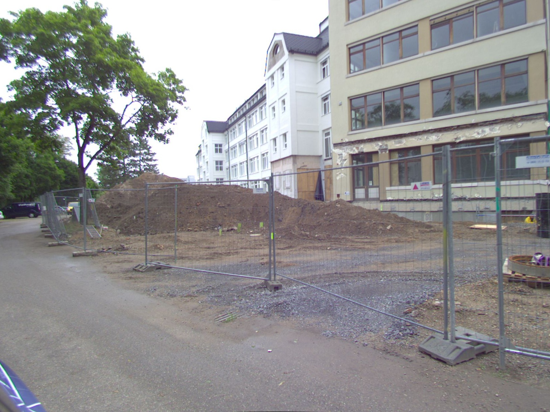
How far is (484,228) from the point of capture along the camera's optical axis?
14.4m

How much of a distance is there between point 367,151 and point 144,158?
61.7 m

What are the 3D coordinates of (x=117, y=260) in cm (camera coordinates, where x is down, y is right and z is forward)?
(149, -441, 967)

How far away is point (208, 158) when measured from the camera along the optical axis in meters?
79.1

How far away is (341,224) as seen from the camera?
14.3 m

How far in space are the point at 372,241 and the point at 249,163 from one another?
174 feet

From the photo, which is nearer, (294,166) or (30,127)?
(30,127)

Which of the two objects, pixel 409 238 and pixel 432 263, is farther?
pixel 409 238

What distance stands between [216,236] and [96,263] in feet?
20.0

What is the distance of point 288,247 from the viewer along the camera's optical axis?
11.3 meters

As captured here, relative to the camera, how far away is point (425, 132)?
22.4 m

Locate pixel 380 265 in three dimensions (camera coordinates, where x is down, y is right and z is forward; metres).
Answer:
(1.34, 2.45, 7.96)

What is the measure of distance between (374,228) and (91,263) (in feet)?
32.9

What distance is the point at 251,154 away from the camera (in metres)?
61.8

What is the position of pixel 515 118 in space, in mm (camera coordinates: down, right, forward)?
(-4800, 13615, 19256)

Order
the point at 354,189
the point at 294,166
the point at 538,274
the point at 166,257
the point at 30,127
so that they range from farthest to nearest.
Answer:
the point at 294,166, the point at 354,189, the point at 30,127, the point at 166,257, the point at 538,274

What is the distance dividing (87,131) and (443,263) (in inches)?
707

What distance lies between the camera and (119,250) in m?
11.5

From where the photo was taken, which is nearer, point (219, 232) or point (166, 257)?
point (166, 257)

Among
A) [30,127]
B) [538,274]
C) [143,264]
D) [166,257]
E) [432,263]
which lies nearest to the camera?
[538,274]

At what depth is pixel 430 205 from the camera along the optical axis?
73.1 ft

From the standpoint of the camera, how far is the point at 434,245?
34.9ft

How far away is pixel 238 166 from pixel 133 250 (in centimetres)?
5922
